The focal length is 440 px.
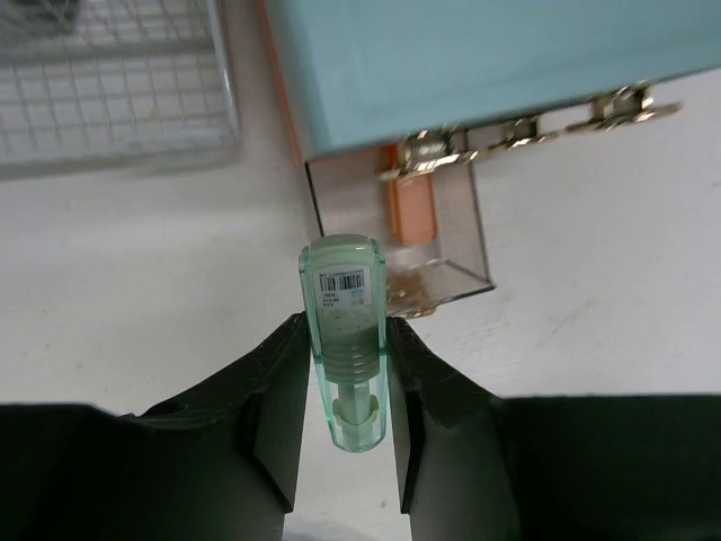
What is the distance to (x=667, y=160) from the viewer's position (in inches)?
11.96

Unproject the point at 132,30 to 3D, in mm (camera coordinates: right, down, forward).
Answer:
(-122, -129, 229)

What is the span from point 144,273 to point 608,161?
30.6 cm

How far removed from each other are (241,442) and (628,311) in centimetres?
33.6

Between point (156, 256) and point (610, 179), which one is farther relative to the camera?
point (610, 179)

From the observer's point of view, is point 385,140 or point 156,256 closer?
point 385,140

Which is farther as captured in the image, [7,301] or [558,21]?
[7,301]

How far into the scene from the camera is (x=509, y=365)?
0.314m

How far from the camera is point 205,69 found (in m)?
0.240

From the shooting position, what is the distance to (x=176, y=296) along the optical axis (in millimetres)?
262

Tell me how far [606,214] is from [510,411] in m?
0.318

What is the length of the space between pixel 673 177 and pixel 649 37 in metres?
0.222

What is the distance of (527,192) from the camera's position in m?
0.290

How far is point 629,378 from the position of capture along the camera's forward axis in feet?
1.100

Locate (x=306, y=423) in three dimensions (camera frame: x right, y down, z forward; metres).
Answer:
(-0.038, 0.098, 0.295)

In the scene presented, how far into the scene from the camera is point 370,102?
118 millimetres

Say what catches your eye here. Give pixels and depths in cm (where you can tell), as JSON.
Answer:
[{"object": "open clear drawer", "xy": [434, 242]}, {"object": "teal drawer box", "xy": [473, 56], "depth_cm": 12.2}, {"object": "pale green translucent tube", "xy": [344, 321], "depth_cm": 13.8}]

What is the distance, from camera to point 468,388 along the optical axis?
3.28 inches
